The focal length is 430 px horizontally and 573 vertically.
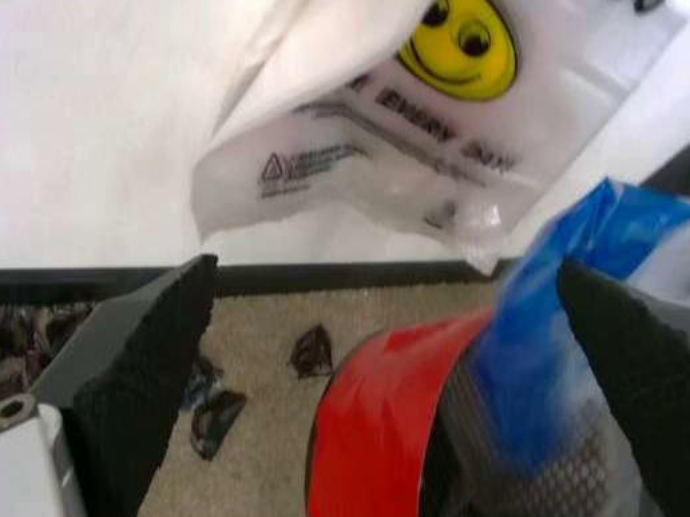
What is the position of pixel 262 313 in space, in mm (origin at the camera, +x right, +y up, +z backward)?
(-105, -53, -561)

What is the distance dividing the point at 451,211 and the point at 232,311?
0.936 ft

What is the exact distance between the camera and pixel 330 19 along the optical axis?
215mm

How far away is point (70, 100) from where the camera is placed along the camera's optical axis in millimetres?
295

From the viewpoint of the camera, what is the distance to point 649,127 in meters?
0.517

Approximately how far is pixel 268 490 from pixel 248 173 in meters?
0.290

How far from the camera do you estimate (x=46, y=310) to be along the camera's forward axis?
0.446 metres

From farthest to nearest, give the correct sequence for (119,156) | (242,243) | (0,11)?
1. (242,243)
2. (119,156)
3. (0,11)

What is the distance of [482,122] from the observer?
34.7 centimetres

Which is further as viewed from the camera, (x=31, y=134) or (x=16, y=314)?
(x=16, y=314)

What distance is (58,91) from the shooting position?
28.8 cm

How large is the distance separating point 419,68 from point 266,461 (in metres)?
0.359

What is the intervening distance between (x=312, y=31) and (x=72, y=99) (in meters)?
0.182

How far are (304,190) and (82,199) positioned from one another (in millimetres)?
186

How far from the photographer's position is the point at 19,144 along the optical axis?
310 millimetres

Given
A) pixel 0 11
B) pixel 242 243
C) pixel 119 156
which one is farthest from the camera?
pixel 242 243

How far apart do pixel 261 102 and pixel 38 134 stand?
0.175 metres

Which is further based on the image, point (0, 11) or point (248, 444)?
point (248, 444)

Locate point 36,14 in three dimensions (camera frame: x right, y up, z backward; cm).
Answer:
(-17.6, 10.5, -25.0)

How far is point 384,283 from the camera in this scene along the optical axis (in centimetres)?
65.1

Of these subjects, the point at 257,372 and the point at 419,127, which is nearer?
the point at 419,127

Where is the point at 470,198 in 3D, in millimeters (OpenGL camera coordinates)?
(118, 42, -409)

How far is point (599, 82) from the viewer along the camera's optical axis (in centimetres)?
33.2
